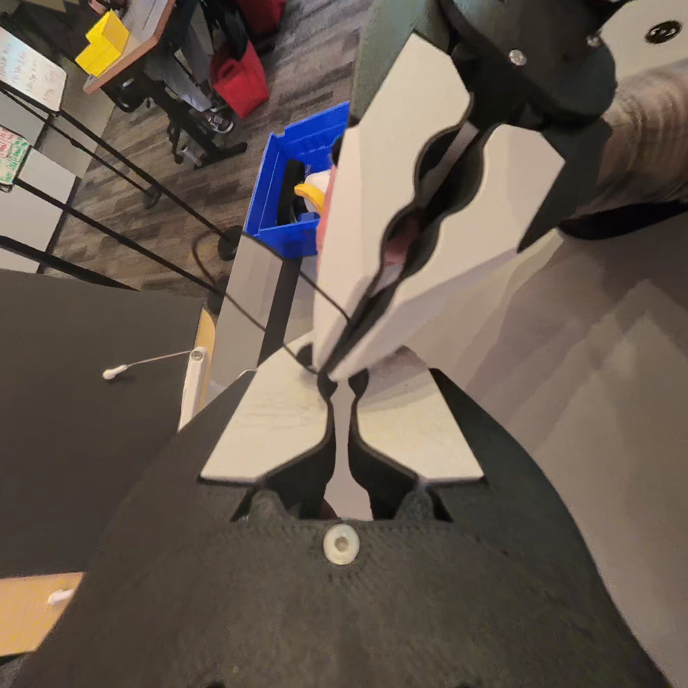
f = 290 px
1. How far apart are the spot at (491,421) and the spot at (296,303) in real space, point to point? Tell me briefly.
47.7 cm or so.
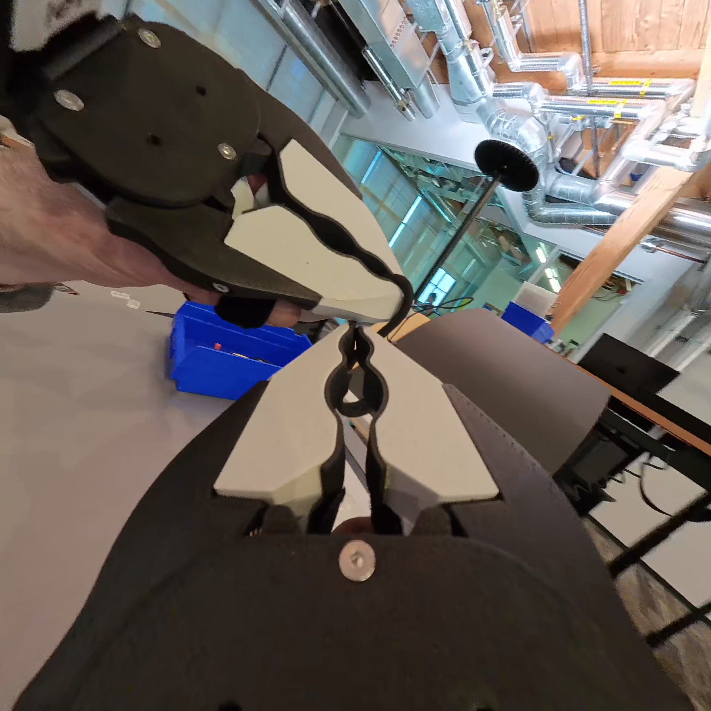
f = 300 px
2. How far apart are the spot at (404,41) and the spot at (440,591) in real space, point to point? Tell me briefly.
415.4 cm or so.
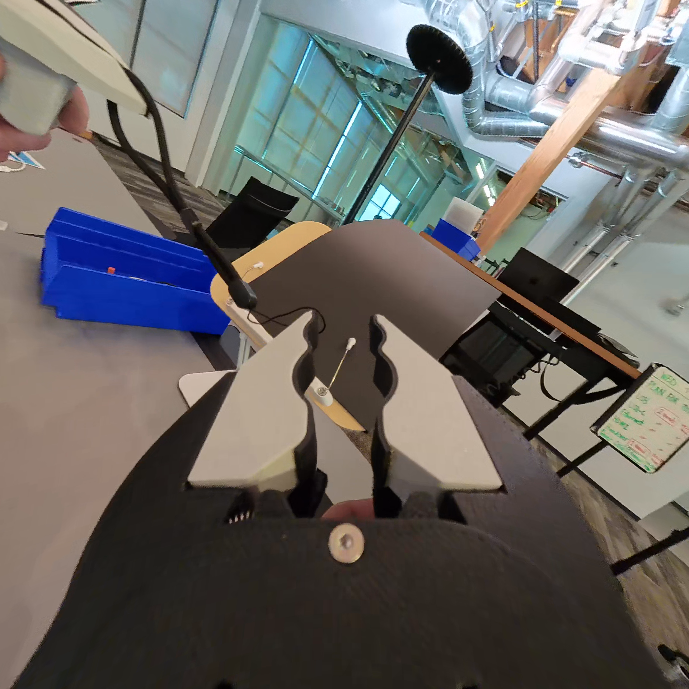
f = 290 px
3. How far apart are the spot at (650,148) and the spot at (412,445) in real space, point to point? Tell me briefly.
319.7 cm or so.
